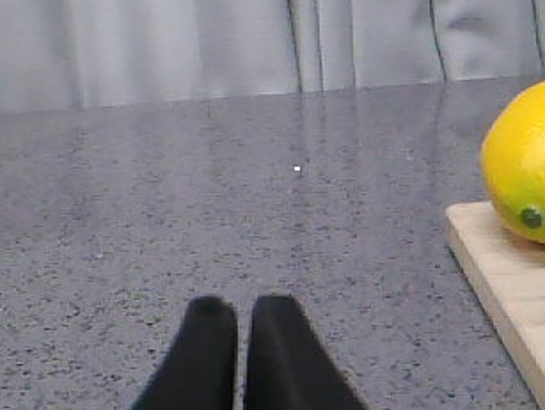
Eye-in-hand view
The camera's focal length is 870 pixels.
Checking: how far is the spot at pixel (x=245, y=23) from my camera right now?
72.3 centimetres
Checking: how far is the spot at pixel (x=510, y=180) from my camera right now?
35.7 centimetres
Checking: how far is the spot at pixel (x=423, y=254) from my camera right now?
42.4 centimetres
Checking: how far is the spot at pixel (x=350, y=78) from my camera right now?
73.8 centimetres
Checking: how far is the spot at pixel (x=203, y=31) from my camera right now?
72.4 centimetres
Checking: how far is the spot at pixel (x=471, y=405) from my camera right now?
31.2 centimetres
